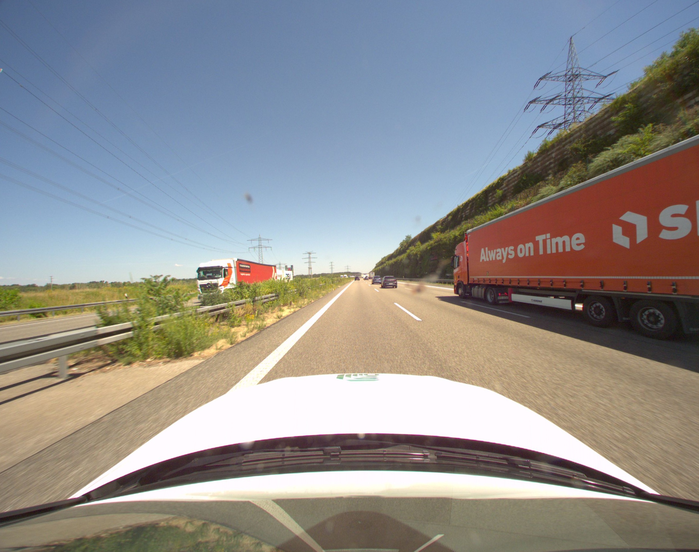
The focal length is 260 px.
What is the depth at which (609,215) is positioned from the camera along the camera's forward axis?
6664 mm

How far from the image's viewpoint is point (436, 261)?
55.3 m

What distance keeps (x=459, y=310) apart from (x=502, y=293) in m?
2.76

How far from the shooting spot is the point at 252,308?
9877mm

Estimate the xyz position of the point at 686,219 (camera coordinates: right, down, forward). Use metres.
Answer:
(6.52, -1.06, 5.13)

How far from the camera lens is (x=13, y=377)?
4497 millimetres

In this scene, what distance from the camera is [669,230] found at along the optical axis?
5.41m

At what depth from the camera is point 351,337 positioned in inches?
257

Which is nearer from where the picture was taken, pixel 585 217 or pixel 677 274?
pixel 677 274

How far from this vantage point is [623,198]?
20.7 feet

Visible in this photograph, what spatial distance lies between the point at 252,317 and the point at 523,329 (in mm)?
8035

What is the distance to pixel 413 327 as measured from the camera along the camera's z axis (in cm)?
771

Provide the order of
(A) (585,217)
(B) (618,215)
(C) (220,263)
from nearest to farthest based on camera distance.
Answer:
(B) (618,215) < (A) (585,217) < (C) (220,263)

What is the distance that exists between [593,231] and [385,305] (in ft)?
27.9

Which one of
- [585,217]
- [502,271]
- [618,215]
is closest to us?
[618,215]

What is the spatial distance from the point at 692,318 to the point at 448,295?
14.2 metres

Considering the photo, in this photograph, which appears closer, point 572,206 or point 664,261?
point 664,261

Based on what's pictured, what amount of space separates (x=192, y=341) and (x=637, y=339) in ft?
30.4

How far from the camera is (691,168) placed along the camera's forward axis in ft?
16.4

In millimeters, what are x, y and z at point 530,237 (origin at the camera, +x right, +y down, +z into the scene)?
(6565, -1346, 9777)

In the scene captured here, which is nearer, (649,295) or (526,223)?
(649,295)

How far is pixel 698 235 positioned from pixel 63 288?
41.2m

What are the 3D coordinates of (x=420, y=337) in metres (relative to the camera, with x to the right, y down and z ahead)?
(1.62, 1.52, 6.42)
